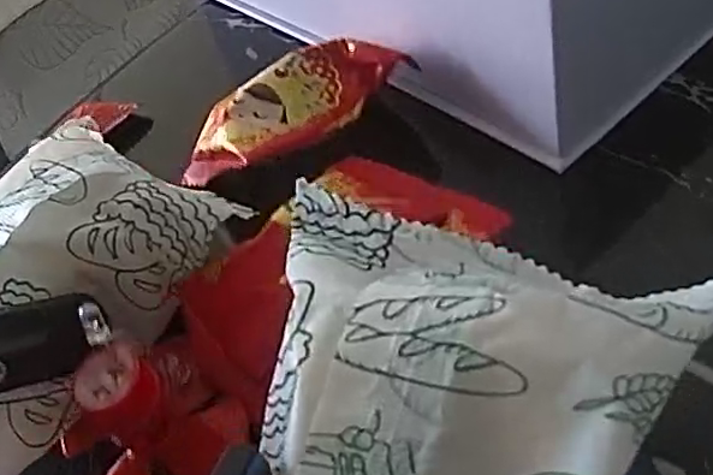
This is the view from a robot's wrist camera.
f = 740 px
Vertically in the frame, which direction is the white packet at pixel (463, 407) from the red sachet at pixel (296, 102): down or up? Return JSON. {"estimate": "down"}
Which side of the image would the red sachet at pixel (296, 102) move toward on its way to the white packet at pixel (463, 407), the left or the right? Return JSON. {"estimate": "right"}
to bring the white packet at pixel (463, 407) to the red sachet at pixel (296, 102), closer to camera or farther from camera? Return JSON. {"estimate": "farther"}
